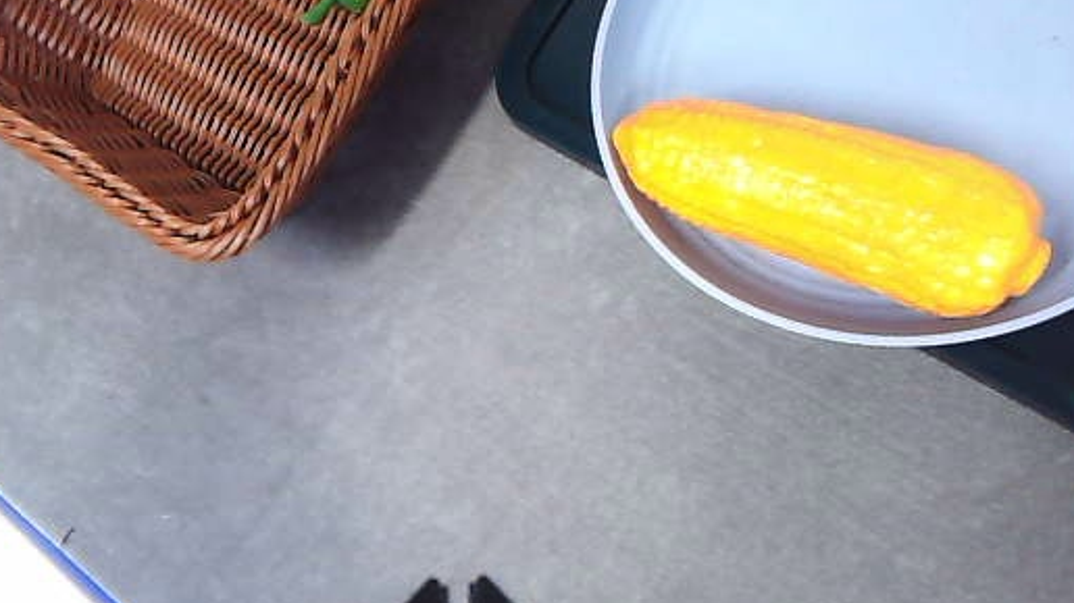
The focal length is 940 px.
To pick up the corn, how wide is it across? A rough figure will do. 43mm
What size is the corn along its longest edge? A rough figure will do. 130mm
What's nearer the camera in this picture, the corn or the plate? The corn
